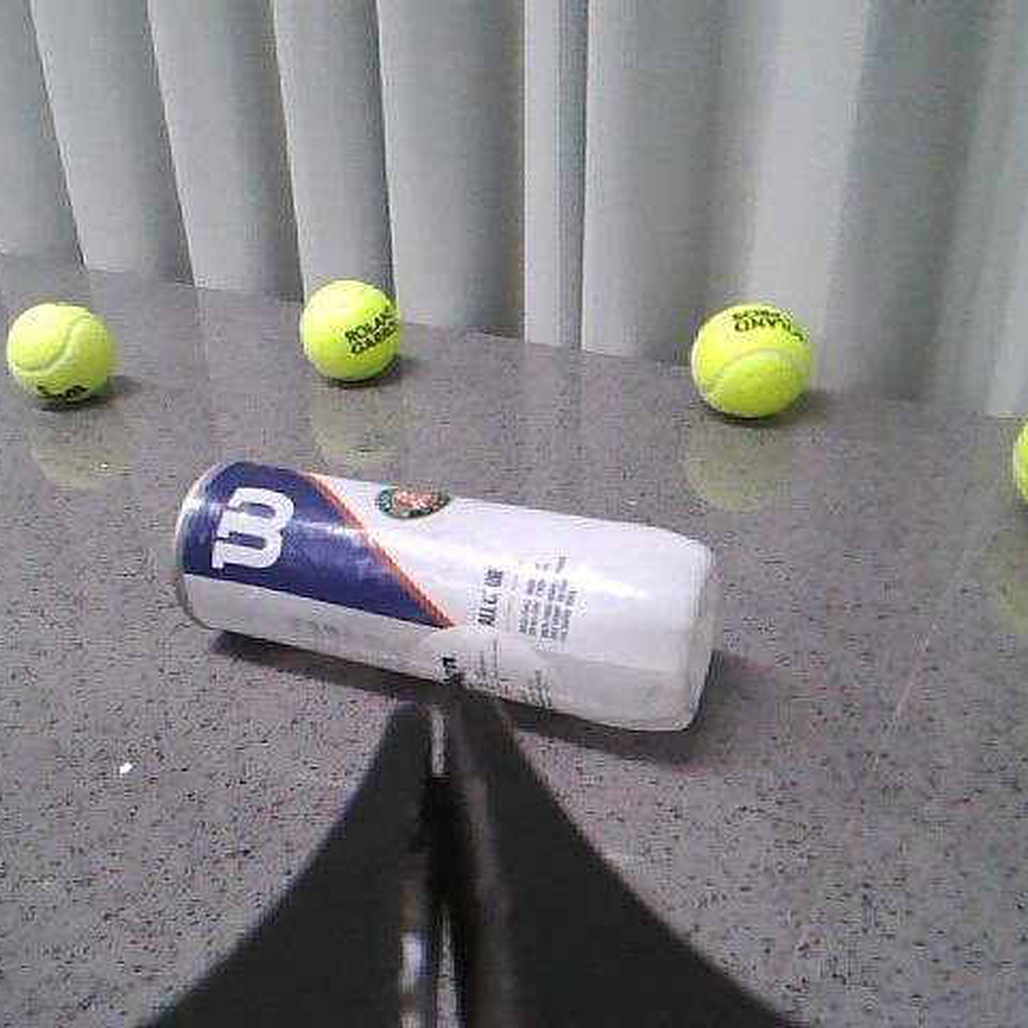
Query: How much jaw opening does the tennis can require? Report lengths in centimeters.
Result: 6.9 cm
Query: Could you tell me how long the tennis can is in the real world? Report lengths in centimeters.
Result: 21.0 cm
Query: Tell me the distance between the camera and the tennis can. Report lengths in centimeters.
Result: 36.4 cm
